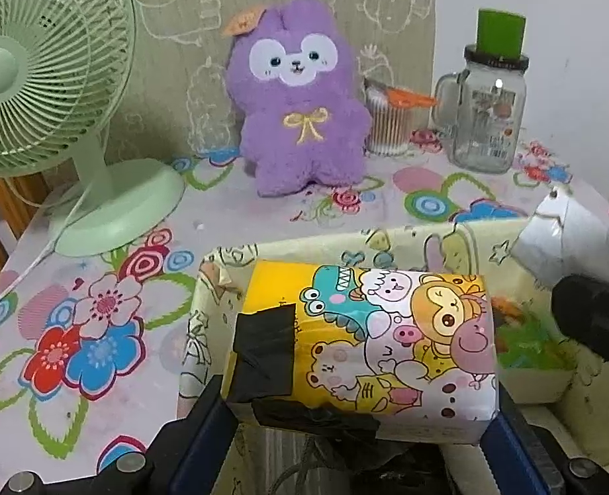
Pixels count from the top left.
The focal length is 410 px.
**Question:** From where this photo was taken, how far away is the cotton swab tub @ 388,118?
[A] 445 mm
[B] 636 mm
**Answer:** A

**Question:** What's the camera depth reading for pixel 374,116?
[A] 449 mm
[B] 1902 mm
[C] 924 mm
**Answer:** A

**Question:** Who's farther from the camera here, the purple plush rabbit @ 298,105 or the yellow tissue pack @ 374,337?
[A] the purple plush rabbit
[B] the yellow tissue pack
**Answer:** A

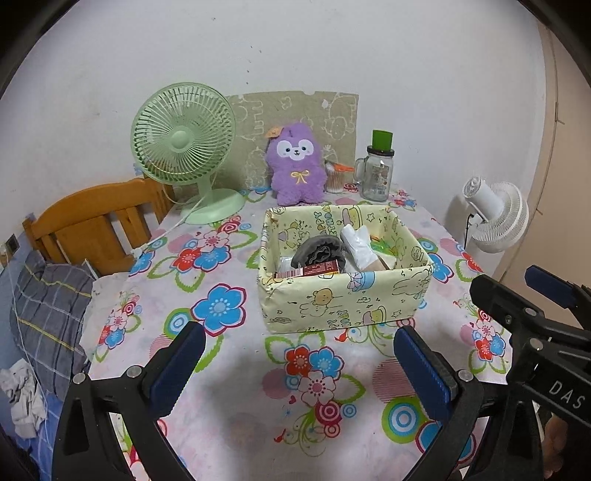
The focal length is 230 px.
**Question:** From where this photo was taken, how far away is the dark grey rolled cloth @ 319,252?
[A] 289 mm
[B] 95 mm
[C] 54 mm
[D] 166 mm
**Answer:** A

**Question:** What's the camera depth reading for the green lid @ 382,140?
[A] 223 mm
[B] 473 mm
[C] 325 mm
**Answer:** B

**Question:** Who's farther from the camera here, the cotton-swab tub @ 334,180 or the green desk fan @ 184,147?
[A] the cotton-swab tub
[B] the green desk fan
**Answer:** A

